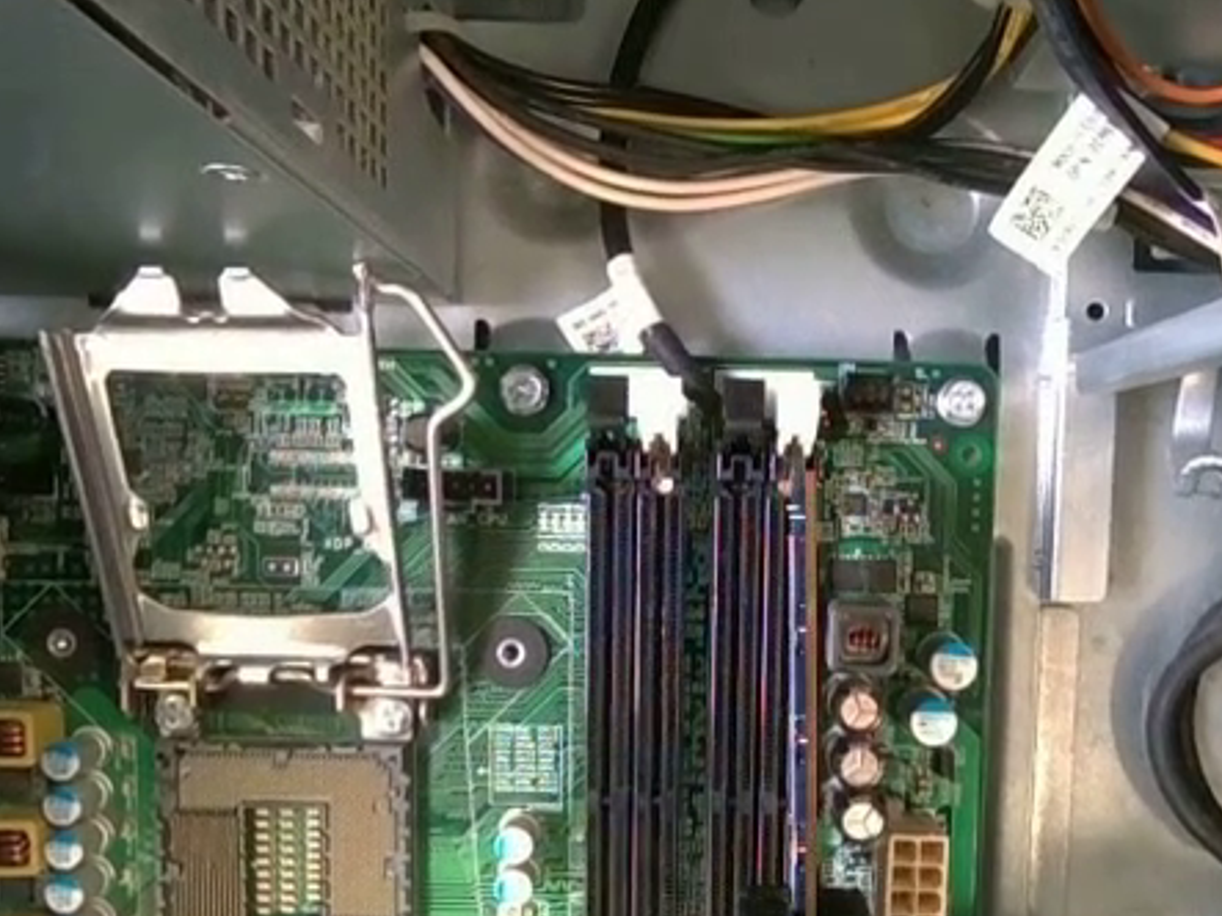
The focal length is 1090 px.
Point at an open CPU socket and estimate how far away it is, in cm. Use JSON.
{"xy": [285, 851], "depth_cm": 18.2}
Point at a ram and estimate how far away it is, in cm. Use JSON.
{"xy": [809, 820], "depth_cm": 17.3}
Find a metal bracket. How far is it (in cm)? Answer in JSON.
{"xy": [1060, 486], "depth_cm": 18.7}
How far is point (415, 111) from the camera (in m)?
0.16
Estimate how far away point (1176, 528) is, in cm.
19.8
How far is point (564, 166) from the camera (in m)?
0.17
